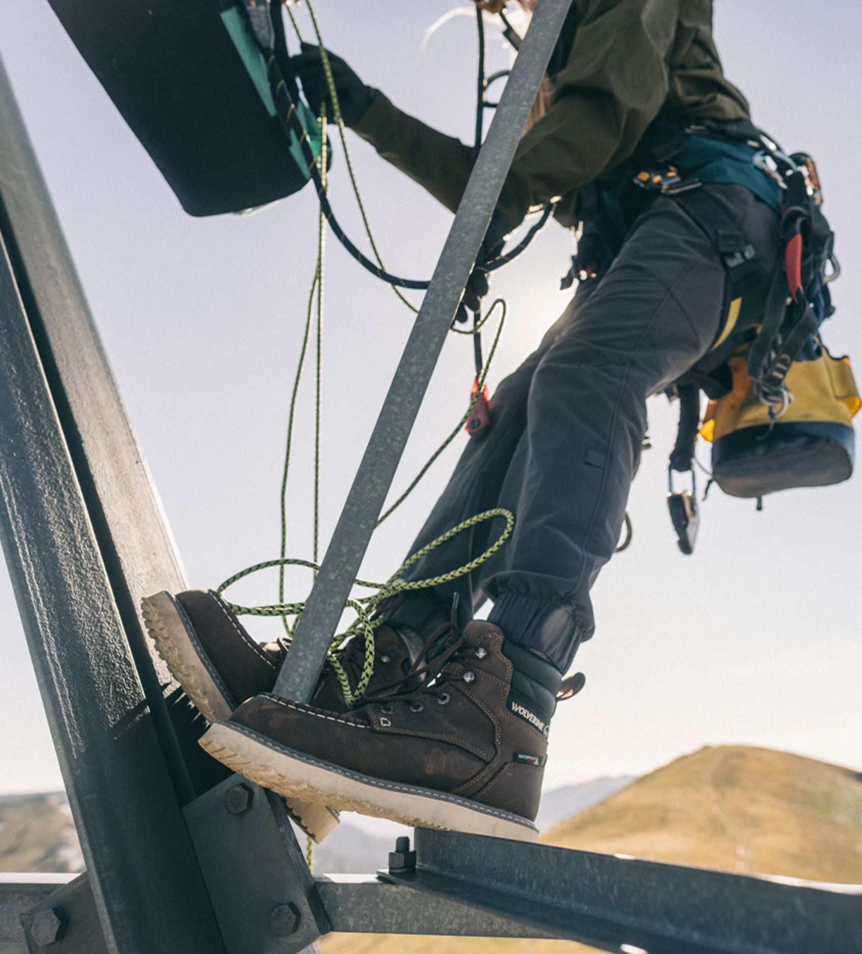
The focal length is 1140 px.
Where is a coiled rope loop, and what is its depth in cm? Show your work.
Position in the image: (373, 599)
Opposite edges: (236, 613), (513, 528)
Span in the image = sqrt((513 - 236)^2 + (613 - 528)^2) = 290 px
Actual span: about 26.6 cm
Depth = focal length * actual span / span in the image = 1140 * 26.6 / 290 = 104.6 cm
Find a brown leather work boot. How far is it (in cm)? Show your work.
Position in the image: (407, 745)
Opposite edges: (206, 748), (544, 742)
Span in the image = sqrt((544 - 206)^2 + (748 - 742)^2) = 338 px
Actual span: about 28.1 cm
Depth = focal length * actual span / span in the image = 1140 * 28.1 / 338 = 94.8 cm
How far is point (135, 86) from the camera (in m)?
1.221
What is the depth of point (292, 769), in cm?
87.8
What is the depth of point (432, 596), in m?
1.149
